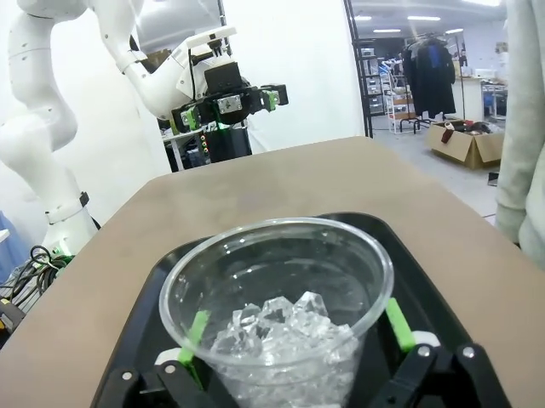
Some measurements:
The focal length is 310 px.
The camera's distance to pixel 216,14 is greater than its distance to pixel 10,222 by 2.6 metres.
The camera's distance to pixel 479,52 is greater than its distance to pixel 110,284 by 3.7 metres.
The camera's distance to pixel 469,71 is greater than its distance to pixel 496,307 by 4.1 metres.
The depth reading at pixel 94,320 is 0.3 metres.
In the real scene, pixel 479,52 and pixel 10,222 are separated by 6.8 metres, point to point.
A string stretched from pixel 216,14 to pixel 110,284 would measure 5.3 metres.
